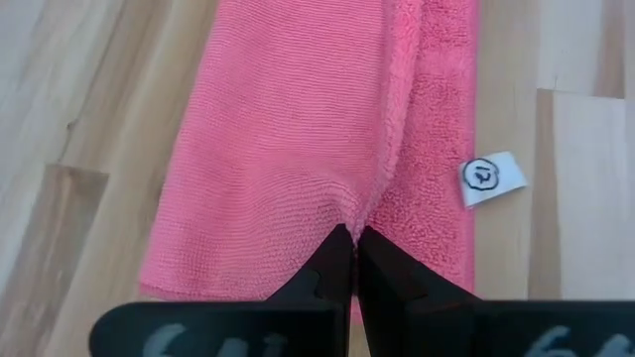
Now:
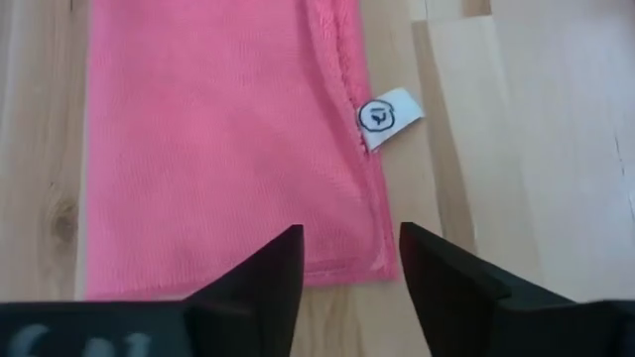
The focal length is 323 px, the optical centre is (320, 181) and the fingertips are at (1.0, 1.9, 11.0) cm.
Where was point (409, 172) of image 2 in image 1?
[502, 236]
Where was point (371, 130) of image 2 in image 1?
[472, 187]
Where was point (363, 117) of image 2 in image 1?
[467, 173]
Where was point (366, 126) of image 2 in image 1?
[468, 182]
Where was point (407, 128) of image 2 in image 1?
[509, 193]
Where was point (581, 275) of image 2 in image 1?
out of view
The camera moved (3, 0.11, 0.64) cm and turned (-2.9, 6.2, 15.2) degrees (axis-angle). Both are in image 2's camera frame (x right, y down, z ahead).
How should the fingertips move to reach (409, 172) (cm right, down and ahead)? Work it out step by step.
Match in image 1: (502, 236)
Lens distortion: small
With the camera's turn undone = (502, 236) rotated by (2.9, -6.2, -15.2) degrees = (464, 175)
Disparity in x = 464 − 409 = 55 px
Pixels from centre = 464 − 320 = 144 px
Depth = (focal length × move right − pixels from centre × move ahead) / disparity = (323 × 3 − 144 × 0.64) / 55 = (969 − 92.16) / 55 = 876.84 / 55 = 15.9 cm
Right of the camera = (x − centre x) × depth / focal length = (409 − 320) × 15.9 / 323 = 4.4 cm
Down from the camera = (y − centre y) × depth / focal length = (172 − 181) × 15.9 / 323 = -0.4 cm
From the fingertips = (right, down, depth) − fingertips = (4.4, -0.4, 15.9) − (1.0, 1.9, 11.0) = (3.4, -2.3, 4.9) cm
Between the fingers? no
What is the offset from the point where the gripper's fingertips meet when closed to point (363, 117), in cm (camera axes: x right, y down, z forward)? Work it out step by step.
Match in image 1: (467, 173)
Lens distortion: small
With the camera's turn undone = (467, 173) rotated by (2.9, -6.2, -15.2) degrees = (419, 125)
Disparity in x = 419 − 363 = 56 px
Pixels from centre = 419 − 320 = 99 px
Depth = (focal length × move right − pixels from centre × move ahead) / disparity = (323 × 3 − 99 × 0.64) / 56 = (969 − 63.36) / 56 = 905.64 / 56 = 16.2 cm
Right of the camera = (x − centre x) × depth / focal length = (363 − 320) × 16.2 / 323 = 2.2 cm
Down from the camera = (y − centre y) × depth / focal length = (117 − 181) × 16.2 / 323 = -3.2 cm
From the fingertips = (right, down, depth) − fingertips = (2.2, -3.2, 16.2) − (1.0, 1.9, 11.0) = (1.2, -5.1, 5.2) cm
Between the fingers? no
